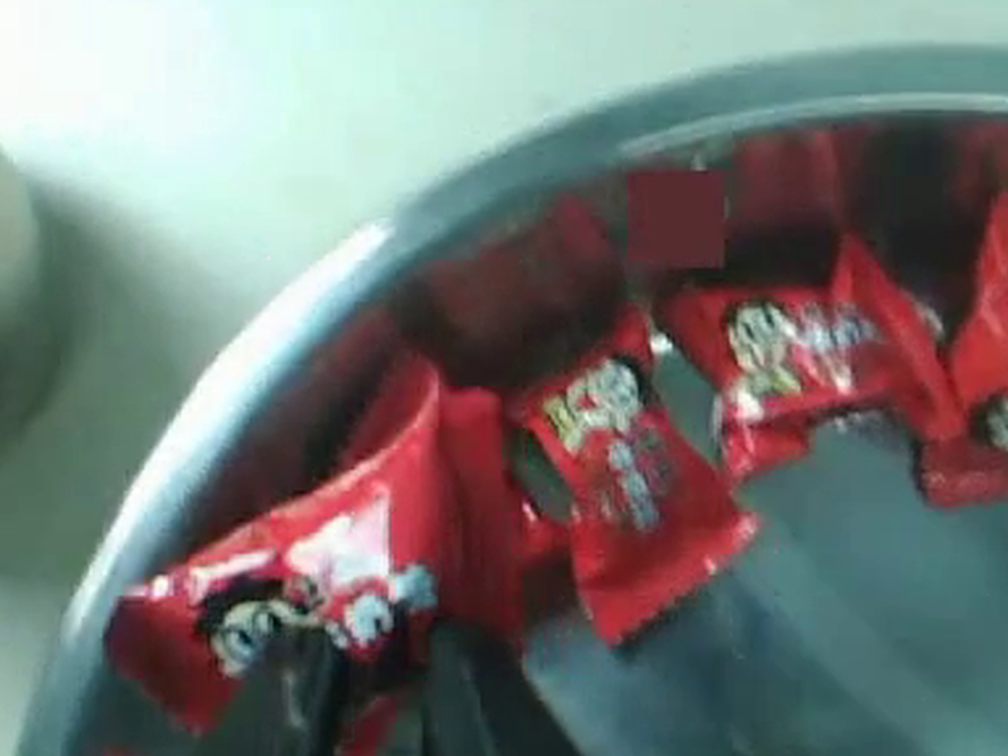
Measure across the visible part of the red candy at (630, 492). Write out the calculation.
Actual span ≈ 3.6 cm
Opposite edges: (565, 374), (687, 594)
Span in the image = √((687 − 565)² + (594 − 374)²) = 252 px
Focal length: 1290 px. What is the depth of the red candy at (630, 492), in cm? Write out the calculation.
Depth = focal length × actual span / span in the image = 1290 × 3.6 / 252 = 18.4 cm
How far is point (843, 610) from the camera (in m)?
0.186
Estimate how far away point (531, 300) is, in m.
0.181
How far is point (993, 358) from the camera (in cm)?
16.9
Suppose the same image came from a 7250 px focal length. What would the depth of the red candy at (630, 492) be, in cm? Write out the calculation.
Depth = focal length × actual span / span in the image = 7250 × 3.6 / 252 = 103.6 cm
